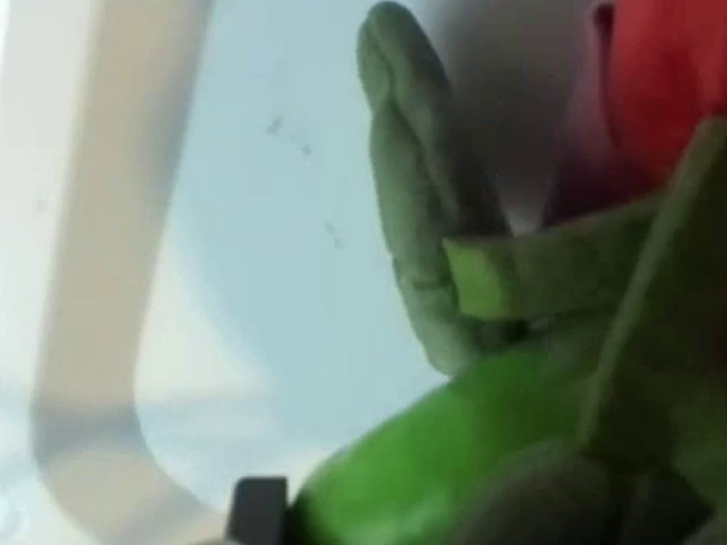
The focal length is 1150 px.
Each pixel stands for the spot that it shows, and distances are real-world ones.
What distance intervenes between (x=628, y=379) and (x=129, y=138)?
13.1cm

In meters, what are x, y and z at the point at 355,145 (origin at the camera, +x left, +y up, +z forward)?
(0.002, 0.024, 0.223)

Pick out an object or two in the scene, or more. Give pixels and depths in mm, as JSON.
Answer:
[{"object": "white box", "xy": [316, 80], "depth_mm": 220}]

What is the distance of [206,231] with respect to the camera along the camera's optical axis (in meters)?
0.240

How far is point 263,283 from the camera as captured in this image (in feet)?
0.793

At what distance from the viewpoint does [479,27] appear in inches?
8.15

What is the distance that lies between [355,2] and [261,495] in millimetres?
102

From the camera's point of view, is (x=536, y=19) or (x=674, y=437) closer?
(x=674, y=437)

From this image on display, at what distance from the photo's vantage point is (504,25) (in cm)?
20.6

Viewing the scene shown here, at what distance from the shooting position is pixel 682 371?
134 mm

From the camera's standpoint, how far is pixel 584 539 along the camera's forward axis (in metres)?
0.123

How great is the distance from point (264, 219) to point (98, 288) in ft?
0.138

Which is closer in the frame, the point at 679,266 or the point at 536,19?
the point at 679,266

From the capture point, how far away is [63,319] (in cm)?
25.1

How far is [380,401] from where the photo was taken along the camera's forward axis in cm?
24.6

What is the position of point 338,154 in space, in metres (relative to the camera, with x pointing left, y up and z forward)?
(0.005, 0.022, 0.225)

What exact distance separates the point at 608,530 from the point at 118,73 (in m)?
0.141
